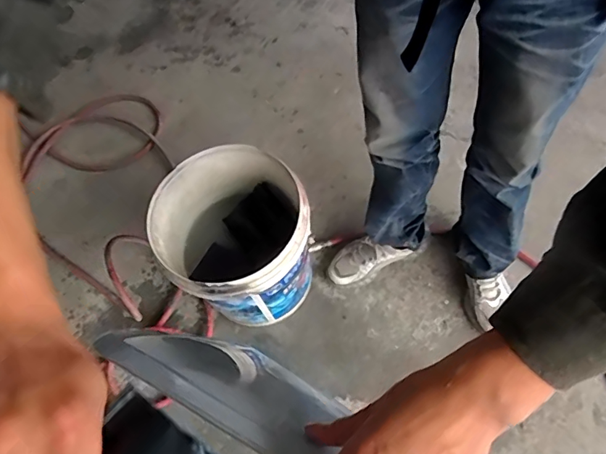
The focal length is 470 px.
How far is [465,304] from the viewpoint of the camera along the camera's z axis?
1.142 m

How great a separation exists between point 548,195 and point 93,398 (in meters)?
1.295

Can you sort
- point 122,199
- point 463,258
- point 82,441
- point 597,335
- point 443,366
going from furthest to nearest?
1. point 122,199
2. point 463,258
3. point 443,366
4. point 597,335
5. point 82,441

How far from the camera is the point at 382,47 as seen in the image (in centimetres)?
67.2

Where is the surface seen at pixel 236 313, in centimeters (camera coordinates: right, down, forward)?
(-14.8, 19.1, 103.8)

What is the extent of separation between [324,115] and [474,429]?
1.239 meters

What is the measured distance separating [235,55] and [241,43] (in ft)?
0.184

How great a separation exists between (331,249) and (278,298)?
0.812ft

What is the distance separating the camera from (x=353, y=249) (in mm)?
1168

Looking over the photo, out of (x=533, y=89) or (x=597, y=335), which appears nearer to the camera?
(x=597, y=335)

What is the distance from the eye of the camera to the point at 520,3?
549 millimetres

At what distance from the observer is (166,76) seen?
1.558 m

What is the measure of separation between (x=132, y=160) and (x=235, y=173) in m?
0.549

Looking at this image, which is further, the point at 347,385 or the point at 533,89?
the point at 347,385

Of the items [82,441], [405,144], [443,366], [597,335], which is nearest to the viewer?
[82,441]

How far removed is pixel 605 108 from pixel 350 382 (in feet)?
3.179

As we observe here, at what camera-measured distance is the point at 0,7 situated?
233 millimetres

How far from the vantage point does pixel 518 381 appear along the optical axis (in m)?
0.281

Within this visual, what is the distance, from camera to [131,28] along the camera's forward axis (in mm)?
1753

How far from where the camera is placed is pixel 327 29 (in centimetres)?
155.2

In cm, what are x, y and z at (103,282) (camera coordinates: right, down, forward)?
(-53.6, 14.8, 125.2)

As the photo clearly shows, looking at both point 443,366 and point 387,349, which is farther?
point 387,349

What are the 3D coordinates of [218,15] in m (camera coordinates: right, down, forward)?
(-0.302, -0.751, 1.659)
